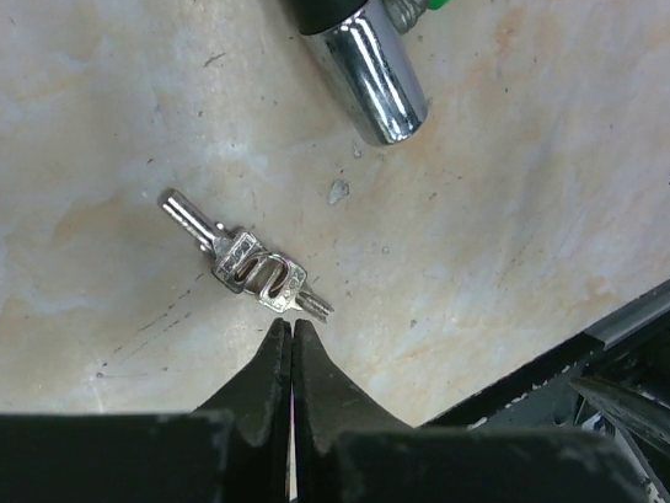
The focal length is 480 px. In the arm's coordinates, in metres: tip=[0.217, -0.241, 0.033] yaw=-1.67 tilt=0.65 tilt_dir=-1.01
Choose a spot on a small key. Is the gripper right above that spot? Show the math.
Small key: pixel (245, 267)
Going straight down, the gripper lands at: (264, 303)
Error right in the picture ≈ -0.006 m
Error up in the picture ≈ 0.016 m
Picture right, in the arm's axes = (cos(yaw), sin(yaw)) = (cos(-1.67), sin(-1.67)) = (-0.099, -0.995)
Picture up, in the arm's axes = (-sin(yaw), cos(yaw)) = (0.995, -0.099)
Move = error right · picture right + error up · picture up = -0.006 · (-0.099, -0.995) + 0.016 · (0.995, -0.099) = (0.017, 0.004) m
Goal = tip + move = (0.217, -0.241) + (0.017, 0.004) = (0.234, -0.237) m
Distance to move = √(0.017² + 0.004²) = 0.017 m
Lined up (within 0.02 m)? 0.017 < 0.02, so yes
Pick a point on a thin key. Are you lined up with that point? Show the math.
Thin key: pixel (215, 240)
Going straight down, the gripper lands at: (264, 303)
Error right in the picture ≈ -0.015 m
Error up in the picture ≈ 0.027 m
Picture right, in the arm's axes = (cos(yaw), sin(yaw)) = (cos(-1.67), sin(-1.67)) = (-0.099, -0.995)
Picture up, in the arm's axes = (-sin(yaw), cos(yaw)) = (0.995, -0.099)
Move = error right · picture right + error up · picture up = -0.015 · (-0.099, -0.995) + 0.027 · (0.995, -0.099) = (0.028, 0.012) m
Goal = tip + move = (0.217, -0.241) + (0.028, 0.012) = (0.245, -0.229) m
Distance to move = √(0.028² + 0.012²) = 0.030 m
Lined up (within 0.02 m)? 0.030 ≥ 0.02, so no
